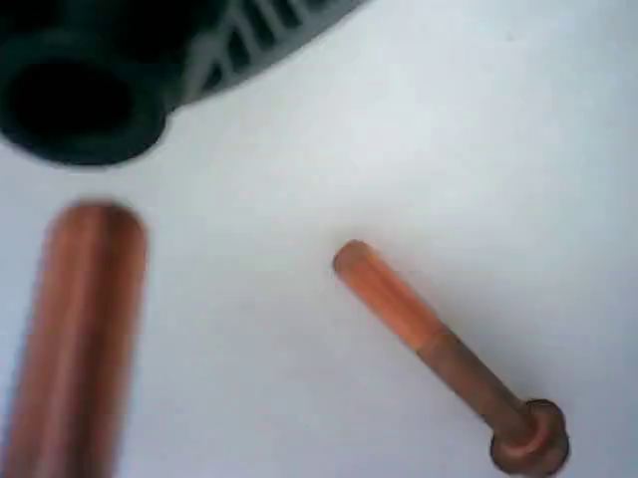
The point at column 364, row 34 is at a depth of 91 millimeters.
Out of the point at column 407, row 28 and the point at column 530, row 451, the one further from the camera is the point at column 530, row 451.
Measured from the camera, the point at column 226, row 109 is 99 millimeters away.
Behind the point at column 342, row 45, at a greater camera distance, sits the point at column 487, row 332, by 41 millimeters.
